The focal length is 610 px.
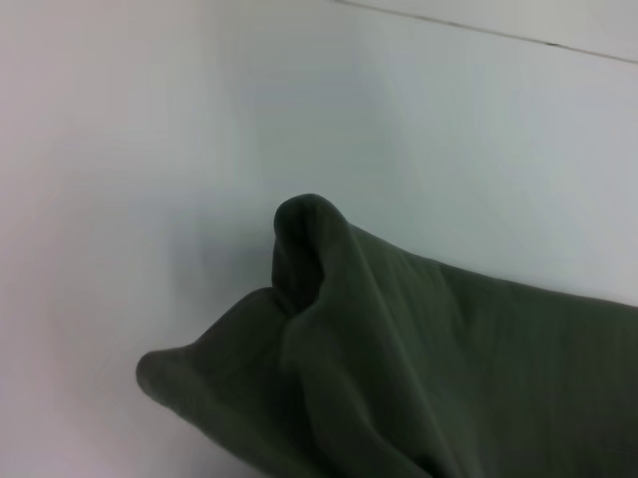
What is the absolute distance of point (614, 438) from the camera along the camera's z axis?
1.208ft

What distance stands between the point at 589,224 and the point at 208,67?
296 mm

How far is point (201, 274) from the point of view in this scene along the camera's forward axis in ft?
0.951

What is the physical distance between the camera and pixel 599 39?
0.545 meters

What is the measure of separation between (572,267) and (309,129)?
21.2 centimetres

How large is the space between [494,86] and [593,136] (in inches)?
4.05

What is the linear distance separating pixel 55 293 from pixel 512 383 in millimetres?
244

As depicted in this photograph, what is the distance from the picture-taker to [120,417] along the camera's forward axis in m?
0.252

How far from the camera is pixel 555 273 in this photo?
0.412 meters

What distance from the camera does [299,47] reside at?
0.368 m

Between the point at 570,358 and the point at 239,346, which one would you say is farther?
the point at 570,358

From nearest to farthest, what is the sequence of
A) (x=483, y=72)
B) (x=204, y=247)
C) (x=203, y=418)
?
(x=203, y=418) → (x=204, y=247) → (x=483, y=72)

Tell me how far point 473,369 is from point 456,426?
0.122 ft

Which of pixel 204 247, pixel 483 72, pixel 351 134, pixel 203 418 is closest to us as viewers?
pixel 203 418

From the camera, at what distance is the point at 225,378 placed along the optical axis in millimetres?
256

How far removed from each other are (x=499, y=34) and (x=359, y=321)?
1.009 feet

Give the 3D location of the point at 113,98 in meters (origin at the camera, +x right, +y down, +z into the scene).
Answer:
(-0.097, -0.071, 0.298)

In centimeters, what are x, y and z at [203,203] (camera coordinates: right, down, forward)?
(-5.4, -2.0, 30.3)

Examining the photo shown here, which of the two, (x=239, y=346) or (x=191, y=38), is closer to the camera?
(x=239, y=346)

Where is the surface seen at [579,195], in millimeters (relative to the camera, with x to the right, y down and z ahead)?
(198, -35, 455)

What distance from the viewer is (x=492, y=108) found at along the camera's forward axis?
439mm

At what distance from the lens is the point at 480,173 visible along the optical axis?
0.409 m
